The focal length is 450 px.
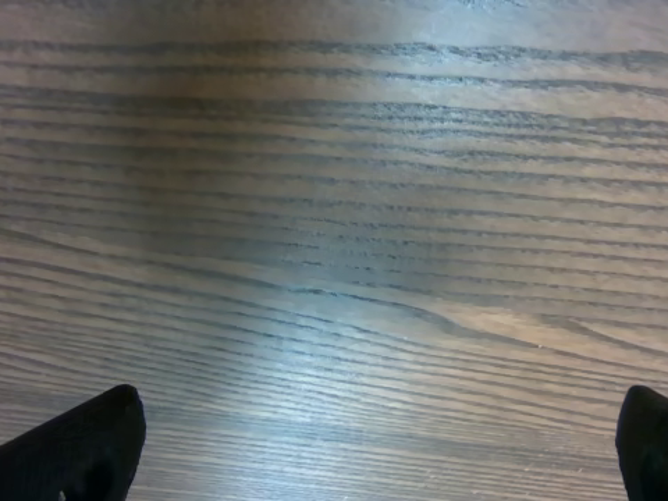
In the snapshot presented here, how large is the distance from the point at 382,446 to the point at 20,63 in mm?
196

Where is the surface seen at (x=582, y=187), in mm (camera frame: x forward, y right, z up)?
(154, 89, 23)

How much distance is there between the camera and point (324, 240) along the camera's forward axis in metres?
0.16

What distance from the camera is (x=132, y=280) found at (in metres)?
0.17

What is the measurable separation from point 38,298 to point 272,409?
9.9 centimetres

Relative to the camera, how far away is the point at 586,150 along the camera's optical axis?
14.9 centimetres

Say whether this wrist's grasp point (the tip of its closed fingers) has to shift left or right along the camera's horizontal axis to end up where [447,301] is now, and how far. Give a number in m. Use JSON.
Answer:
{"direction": "right", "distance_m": 0.037}

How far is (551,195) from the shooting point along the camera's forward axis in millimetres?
156

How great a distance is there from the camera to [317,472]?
0.699 ft

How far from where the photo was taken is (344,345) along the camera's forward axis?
0.18m

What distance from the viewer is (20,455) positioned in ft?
0.22

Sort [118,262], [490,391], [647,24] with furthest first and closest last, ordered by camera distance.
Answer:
1. [490,391]
2. [118,262]
3. [647,24]

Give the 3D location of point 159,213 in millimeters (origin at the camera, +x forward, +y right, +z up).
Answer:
(160, -59, 13)

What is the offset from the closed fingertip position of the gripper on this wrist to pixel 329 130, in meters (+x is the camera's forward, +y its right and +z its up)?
(0.052, -0.008, 0.073)

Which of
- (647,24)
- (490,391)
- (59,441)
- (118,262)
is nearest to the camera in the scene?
(59,441)

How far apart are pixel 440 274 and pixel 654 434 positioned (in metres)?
0.10

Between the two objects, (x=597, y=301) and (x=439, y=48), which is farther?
(x=597, y=301)

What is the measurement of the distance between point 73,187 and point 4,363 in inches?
3.27

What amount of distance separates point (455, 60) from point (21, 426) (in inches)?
8.79

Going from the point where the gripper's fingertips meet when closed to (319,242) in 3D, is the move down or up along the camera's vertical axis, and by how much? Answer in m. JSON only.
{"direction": "up", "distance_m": 0.037}

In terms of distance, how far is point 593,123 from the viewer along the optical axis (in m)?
0.14

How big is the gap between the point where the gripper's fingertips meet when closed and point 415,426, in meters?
0.12

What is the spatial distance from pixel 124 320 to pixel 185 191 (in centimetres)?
5.9

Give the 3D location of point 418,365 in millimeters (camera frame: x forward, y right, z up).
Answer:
(187, 35, -48)

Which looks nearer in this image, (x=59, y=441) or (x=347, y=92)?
(x=59, y=441)

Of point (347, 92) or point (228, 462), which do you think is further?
point (228, 462)

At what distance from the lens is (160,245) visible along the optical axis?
0.17 meters
